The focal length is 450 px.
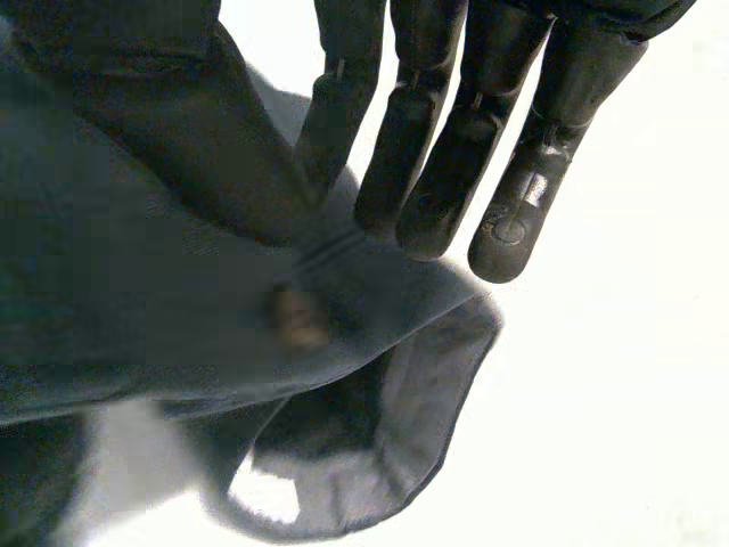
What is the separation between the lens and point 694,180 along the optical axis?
53.2 centimetres

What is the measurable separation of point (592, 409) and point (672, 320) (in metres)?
0.153

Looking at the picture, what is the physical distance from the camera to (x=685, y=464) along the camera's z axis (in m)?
0.559

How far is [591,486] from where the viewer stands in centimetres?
60.8

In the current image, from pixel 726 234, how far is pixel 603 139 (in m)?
0.179

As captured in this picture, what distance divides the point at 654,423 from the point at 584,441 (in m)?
0.088

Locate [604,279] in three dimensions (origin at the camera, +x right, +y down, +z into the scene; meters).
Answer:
(0.318, 0.013, 0.582)

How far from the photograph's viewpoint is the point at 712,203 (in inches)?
20.70

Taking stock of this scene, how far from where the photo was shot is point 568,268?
1.966 ft

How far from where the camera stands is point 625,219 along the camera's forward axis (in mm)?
566

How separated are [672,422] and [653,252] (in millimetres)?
216

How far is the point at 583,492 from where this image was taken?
0.610 metres

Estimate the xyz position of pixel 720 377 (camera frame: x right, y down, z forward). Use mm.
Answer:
(434, 130, 536)

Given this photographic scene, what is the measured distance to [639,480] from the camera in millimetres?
582
